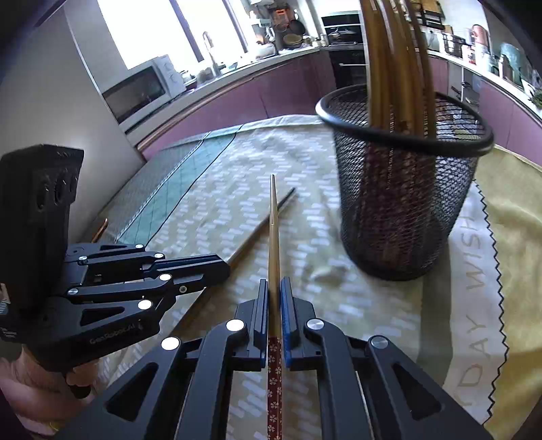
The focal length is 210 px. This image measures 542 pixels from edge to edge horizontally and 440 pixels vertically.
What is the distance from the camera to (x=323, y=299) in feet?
0.406

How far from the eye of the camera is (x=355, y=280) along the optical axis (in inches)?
4.85

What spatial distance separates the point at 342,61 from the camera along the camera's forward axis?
4.880 ft

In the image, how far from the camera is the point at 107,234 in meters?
0.279

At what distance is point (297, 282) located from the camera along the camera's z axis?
0.450 ft

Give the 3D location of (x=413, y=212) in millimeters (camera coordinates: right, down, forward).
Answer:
(59, -9, 73)

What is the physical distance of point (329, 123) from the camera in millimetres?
71

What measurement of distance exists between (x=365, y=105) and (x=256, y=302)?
5.09 inches

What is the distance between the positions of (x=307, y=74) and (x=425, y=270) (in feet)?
6.365

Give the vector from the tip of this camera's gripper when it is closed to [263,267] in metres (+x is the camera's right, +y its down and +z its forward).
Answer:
(-0.008, -0.012, 0.024)

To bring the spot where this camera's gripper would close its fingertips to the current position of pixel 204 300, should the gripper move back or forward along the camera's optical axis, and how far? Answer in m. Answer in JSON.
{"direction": "forward", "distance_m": 0.020}

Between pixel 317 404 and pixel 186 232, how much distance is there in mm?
195

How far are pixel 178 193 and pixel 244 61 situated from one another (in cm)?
187.0

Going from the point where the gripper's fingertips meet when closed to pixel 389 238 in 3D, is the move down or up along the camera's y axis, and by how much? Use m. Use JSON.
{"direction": "up", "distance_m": 0.035}

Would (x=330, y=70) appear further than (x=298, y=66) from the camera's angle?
Yes

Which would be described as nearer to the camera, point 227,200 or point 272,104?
point 227,200

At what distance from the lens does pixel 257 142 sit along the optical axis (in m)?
0.284

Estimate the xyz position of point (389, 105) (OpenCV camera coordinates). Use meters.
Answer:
(0.066, -0.073, 0.087)

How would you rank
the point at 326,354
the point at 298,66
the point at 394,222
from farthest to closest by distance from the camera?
the point at 298,66, the point at 394,222, the point at 326,354

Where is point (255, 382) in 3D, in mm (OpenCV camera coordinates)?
(-10, 89, 102)

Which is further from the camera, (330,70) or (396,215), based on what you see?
(330,70)

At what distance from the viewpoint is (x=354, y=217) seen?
106mm

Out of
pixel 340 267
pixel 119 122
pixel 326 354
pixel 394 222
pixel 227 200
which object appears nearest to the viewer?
pixel 326 354

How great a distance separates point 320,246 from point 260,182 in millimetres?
109

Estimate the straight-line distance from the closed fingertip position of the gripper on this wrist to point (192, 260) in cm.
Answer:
6.1

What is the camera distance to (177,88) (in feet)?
2.335
